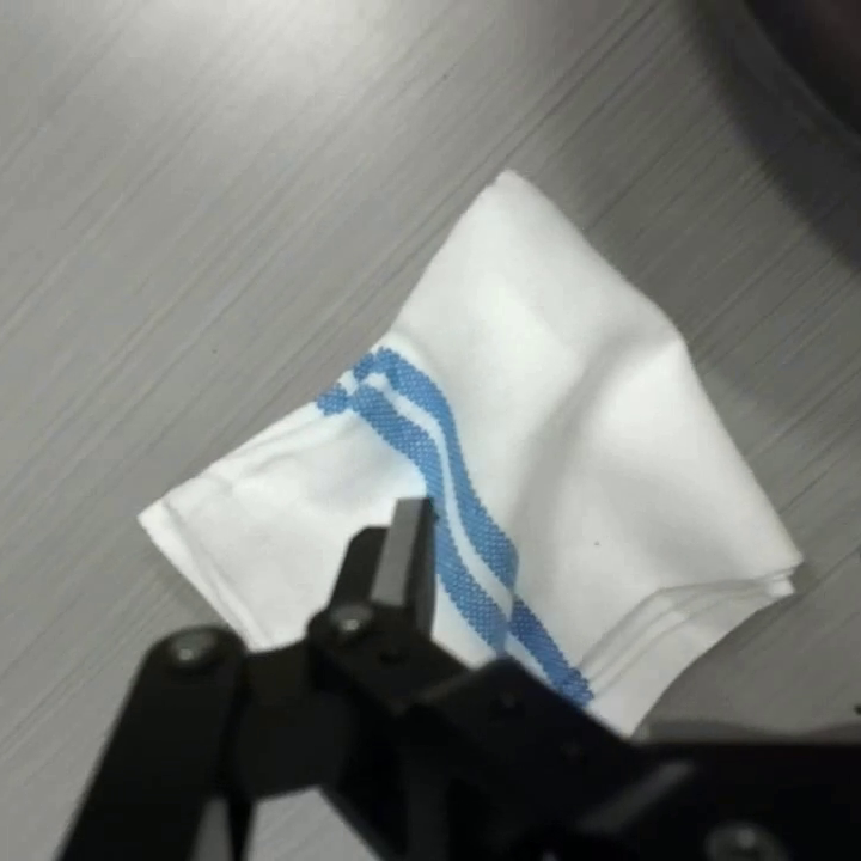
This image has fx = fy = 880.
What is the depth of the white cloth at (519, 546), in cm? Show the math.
True size ≈ 13.8 cm
Endpoints: (353, 369), (658, 694)
Size in pixels = √((658 − 353)² + (694 − 369)²) = 446 px
Distance = focal length × true size ÷ size in pixels = 880 × 13.8 ÷ 446 = 27.2 cm
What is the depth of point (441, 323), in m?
0.257
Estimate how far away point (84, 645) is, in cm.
29.8
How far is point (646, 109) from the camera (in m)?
0.255
